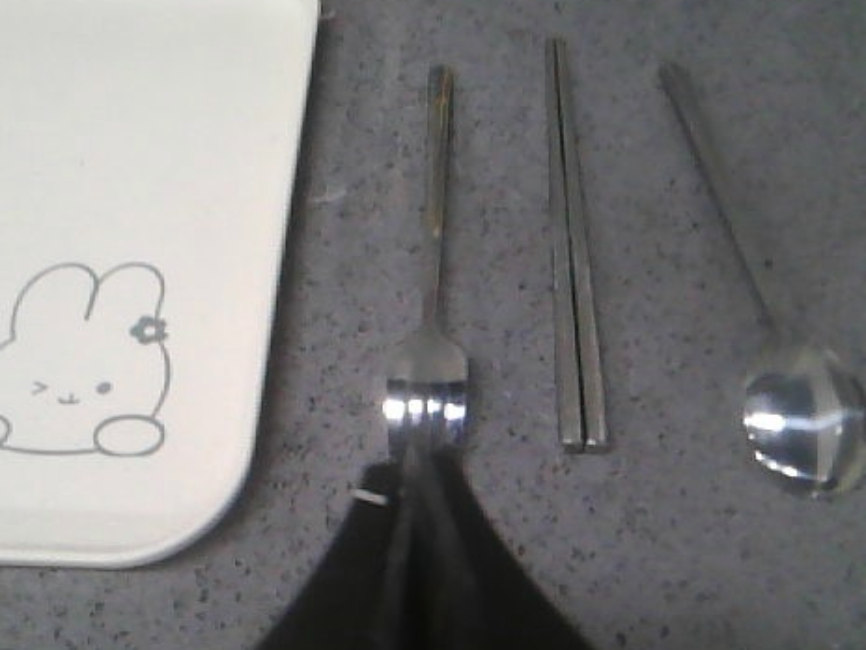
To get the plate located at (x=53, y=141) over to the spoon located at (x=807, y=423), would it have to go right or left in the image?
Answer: Right.
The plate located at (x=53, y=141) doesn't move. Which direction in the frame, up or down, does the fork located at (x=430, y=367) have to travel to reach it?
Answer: Up.
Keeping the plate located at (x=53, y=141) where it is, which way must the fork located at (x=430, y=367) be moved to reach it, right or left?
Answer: Left.
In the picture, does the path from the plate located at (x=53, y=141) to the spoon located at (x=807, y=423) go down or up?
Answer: Down.
